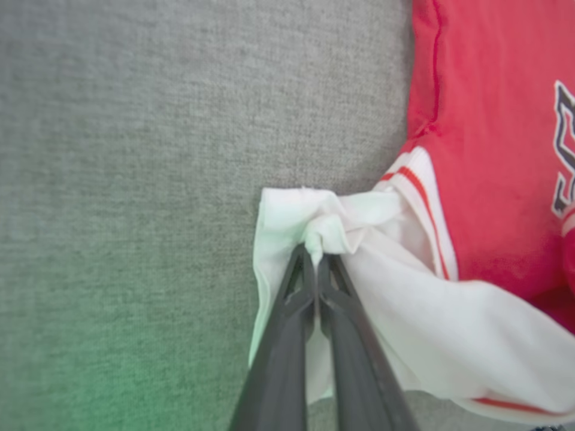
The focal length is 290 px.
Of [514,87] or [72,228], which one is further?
[514,87]

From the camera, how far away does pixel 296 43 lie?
0.089 metres

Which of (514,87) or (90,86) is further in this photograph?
(514,87)

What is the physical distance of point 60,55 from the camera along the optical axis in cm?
7.6

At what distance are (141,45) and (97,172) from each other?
36 mm

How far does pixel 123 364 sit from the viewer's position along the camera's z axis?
88 millimetres

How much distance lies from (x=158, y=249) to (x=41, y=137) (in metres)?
0.040

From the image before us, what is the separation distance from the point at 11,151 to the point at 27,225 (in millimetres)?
19

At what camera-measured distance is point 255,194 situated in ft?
0.295

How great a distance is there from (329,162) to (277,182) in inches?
0.72

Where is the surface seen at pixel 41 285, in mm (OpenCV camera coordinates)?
(-64, 18, 81)

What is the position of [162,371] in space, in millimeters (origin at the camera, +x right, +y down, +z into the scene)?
(-37, 46, 90)

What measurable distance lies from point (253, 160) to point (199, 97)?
0.074 ft

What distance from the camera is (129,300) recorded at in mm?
85

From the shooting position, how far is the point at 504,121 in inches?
4.80

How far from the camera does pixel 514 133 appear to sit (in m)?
0.124

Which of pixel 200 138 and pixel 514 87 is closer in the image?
pixel 200 138

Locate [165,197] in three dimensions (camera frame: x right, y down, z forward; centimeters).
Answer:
(-3.3, -0.5, 8.4)

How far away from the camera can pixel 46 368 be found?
84 millimetres

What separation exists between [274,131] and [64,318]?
0.077 m

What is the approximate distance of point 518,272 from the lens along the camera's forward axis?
0.404 ft
